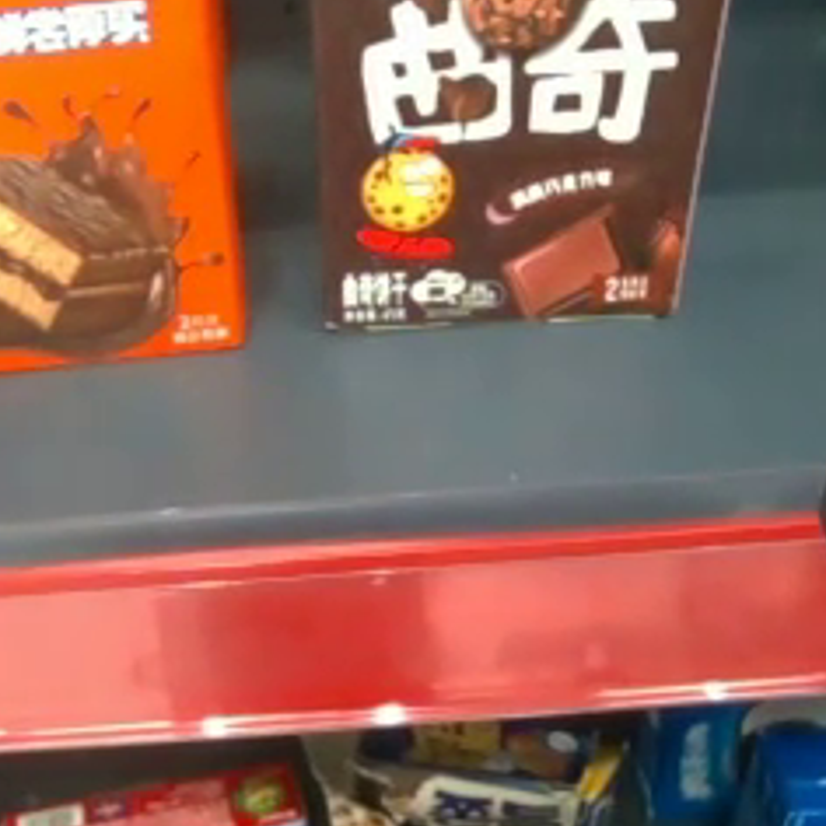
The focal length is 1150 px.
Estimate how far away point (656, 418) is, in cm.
25.0
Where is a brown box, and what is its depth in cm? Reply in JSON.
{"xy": [516, 12], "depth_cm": 23.2}
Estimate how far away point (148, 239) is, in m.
0.255
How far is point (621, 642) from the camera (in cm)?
23.7
